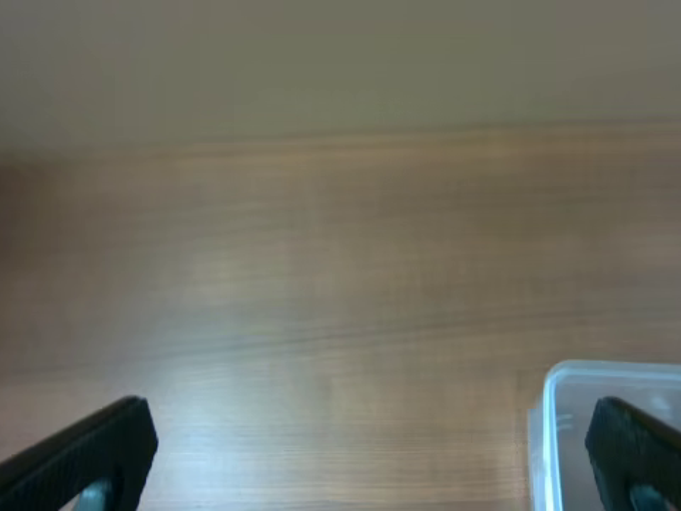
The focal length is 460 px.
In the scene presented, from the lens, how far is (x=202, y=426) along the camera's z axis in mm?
410

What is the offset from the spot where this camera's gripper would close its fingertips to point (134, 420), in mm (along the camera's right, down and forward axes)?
(-46, -2, -3)

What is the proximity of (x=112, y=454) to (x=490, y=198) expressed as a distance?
0.460 meters

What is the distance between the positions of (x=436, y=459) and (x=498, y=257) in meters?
0.200

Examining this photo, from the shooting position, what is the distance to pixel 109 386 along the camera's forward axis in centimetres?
43.9

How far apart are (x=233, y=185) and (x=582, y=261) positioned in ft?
1.258

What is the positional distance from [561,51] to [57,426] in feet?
1.922

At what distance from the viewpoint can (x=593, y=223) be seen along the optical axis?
1.492ft

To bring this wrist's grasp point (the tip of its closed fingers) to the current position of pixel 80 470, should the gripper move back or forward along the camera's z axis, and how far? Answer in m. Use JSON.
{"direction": "back", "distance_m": 0.019}

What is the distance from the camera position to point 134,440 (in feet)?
0.301

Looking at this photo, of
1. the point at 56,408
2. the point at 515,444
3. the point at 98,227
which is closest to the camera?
the point at 515,444

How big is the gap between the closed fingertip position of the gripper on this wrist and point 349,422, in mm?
318

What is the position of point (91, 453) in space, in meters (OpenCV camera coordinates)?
(-0.041, 0.033, 0.078)

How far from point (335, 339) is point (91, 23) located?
1.172ft

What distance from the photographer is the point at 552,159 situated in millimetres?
499

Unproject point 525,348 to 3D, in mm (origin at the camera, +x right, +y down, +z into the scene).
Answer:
(168, 84, 404)

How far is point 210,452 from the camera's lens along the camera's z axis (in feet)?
1.306

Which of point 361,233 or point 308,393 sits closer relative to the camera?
point 308,393

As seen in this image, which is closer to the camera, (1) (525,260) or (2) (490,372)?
(2) (490,372)

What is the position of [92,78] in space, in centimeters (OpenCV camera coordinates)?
(-24.6, -17.7, 47.8)

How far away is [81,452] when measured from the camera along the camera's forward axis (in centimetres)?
7.6

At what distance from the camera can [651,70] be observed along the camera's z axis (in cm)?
45.0

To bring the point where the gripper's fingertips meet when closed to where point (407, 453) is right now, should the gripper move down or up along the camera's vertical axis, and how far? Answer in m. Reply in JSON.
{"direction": "down", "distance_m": 0.129}

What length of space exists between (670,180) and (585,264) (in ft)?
0.490

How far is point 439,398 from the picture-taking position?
15.50 inches

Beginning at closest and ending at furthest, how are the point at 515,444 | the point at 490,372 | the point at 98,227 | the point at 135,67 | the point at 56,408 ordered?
the point at 515,444 < the point at 490,372 < the point at 56,408 < the point at 135,67 < the point at 98,227

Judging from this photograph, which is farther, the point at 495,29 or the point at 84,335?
the point at 84,335
